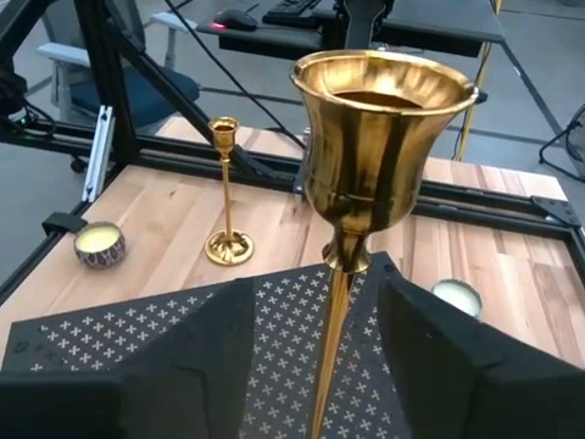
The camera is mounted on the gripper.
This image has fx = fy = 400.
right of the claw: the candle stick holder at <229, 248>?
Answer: No
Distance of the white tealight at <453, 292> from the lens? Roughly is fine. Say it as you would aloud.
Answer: Forty-eight centimetres
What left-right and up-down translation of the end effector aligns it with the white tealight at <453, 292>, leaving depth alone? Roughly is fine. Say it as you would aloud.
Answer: Right: twenty centimetres; down: nineteen centimetres
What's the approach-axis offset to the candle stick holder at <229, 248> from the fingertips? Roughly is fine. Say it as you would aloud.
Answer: Forty centimetres
